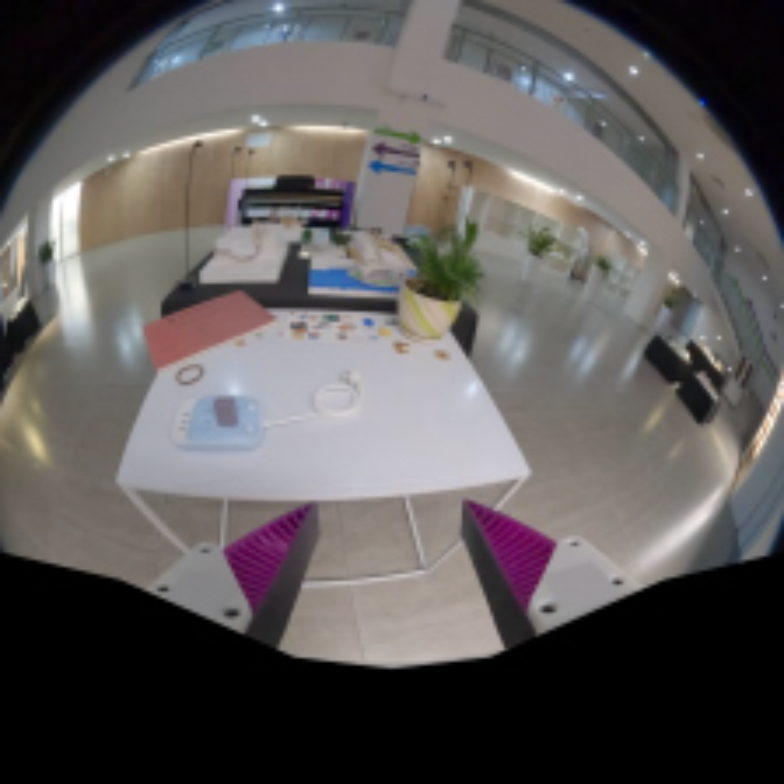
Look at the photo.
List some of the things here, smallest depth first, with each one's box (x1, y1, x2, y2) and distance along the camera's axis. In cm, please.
red folder: [144, 290, 276, 371]; 68.4 cm
white coiled cable: [262, 371, 364, 427]; 68.4 cm
potted green plant: [399, 224, 483, 340]; 74.4 cm
colorful sticker sheet: [276, 312, 399, 343]; 82.5 cm
potted green plant: [525, 228, 556, 259]; 462.3 cm

